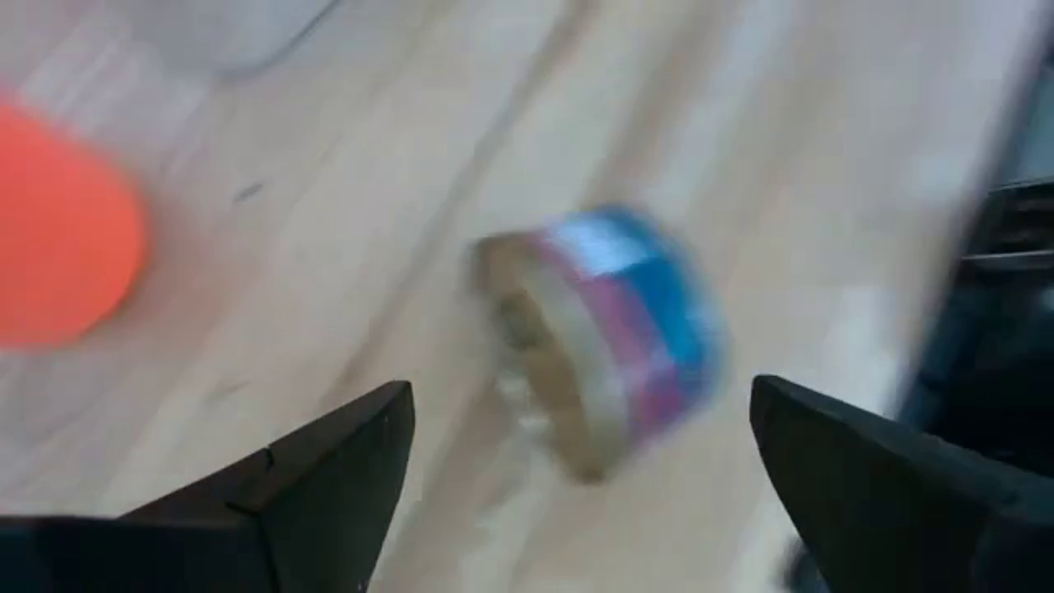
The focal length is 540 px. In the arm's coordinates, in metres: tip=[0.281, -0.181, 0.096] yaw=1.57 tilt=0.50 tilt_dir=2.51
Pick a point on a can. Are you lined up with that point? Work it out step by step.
Can: at (610, 353)
Spot straight below the gripper: (477, 366)
Gap right in the picture ≈ 0.017 m
Gap up in the picture ≈ 0.008 m
Picture right, in the arm's axes = (cos(yaw), sin(yaw)) = (cos(1.57), sin(1.57)) = (0.001, 1.000)
Picture up, in the arm's axes = (-sin(yaw), cos(yaw)) = (-1.000, 0.001)
Move = gap right × picture right + gap up × picture up = 0.017 × (0.001, 1.000) + 0.008 × (-1.000, 0.001) = (-0.008, 0.017) m
Target = tip + move = (0.281, -0.181) + (-0.008, 0.017) = (0.273, -0.164) m
Length of the move = √((-0.008)² + 0.017²) = 0.019 m
Lined up (within 0.02 m)? 0.019 < 0.02, so yes
